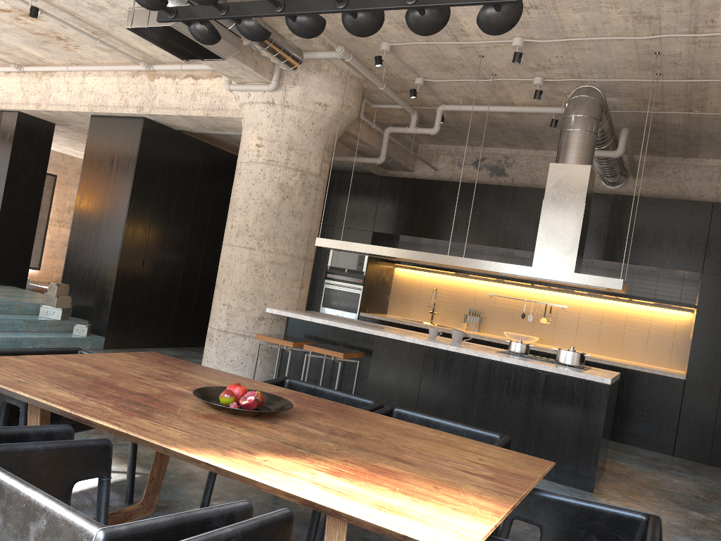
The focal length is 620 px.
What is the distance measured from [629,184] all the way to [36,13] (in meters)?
7.54

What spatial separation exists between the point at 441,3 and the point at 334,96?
4.54 metres

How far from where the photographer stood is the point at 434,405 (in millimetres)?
5784

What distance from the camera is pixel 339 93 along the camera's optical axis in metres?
6.88

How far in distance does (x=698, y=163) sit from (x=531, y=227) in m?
2.42

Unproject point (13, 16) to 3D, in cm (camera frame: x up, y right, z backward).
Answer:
(282, -387, -695)

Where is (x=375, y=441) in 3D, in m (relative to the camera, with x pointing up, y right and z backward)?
(-0.69, 0.06, -2.54)

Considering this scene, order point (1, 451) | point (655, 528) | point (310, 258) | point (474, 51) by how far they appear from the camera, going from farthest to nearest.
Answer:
point (310, 258)
point (474, 51)
point (655, 528)
point (1, 451)

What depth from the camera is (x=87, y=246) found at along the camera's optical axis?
8257mm

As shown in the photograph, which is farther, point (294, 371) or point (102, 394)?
point (294, 371)

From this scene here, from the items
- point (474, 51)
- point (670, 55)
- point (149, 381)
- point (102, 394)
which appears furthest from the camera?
point (474, 51)

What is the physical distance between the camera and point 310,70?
669 centimetres

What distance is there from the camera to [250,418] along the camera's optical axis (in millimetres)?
2562

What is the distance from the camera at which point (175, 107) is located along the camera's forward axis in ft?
24.9

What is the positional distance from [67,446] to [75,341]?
609 cm

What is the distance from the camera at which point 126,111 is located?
798cm

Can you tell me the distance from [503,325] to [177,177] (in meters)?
5.18

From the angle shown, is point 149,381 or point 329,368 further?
point 329,368

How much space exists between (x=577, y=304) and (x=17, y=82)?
8.68m

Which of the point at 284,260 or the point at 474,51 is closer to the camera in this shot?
the point at 474,51

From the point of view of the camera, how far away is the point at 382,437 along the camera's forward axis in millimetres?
2633

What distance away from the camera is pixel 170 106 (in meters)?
7.64

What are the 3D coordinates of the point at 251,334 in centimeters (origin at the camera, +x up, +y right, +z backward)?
(-70, -119, -684)
